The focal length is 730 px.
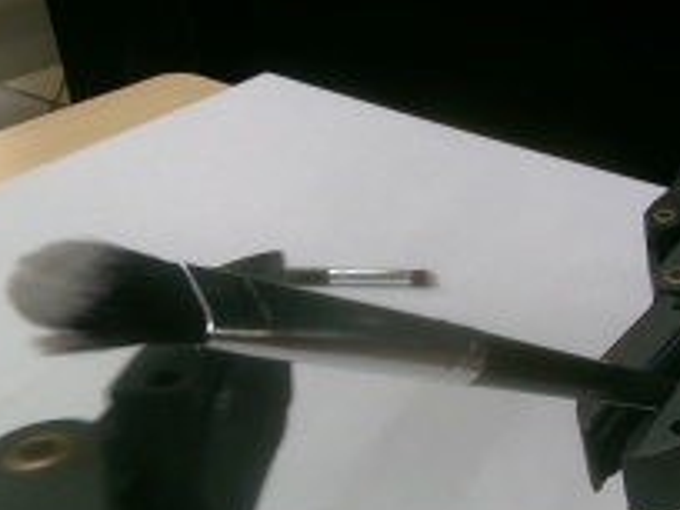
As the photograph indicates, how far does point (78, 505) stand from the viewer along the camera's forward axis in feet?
0.220

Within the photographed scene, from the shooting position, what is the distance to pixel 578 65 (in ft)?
3.079

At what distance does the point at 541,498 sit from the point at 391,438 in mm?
60

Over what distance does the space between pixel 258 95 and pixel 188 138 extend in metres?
0.087

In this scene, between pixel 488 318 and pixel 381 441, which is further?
pixel 488 318

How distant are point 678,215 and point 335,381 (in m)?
0.166

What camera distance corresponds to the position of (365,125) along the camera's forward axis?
517 mm

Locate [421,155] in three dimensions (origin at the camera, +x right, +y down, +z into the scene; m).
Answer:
(0.055, -0.066, 0.479)

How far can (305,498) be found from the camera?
25.4cm

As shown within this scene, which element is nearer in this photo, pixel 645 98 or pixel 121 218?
pixel 121 218

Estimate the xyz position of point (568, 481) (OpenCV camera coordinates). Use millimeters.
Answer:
(84, 84, 258)

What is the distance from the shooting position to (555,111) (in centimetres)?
99.1

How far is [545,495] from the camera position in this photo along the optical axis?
0.254m

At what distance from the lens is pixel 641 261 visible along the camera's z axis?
0.376m

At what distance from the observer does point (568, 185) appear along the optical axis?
44.7 cm

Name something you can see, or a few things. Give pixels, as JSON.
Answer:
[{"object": "makeup brush", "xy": [271, 325]}]

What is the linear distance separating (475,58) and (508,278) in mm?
748

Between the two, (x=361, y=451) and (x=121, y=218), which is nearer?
(x=361, y=451)
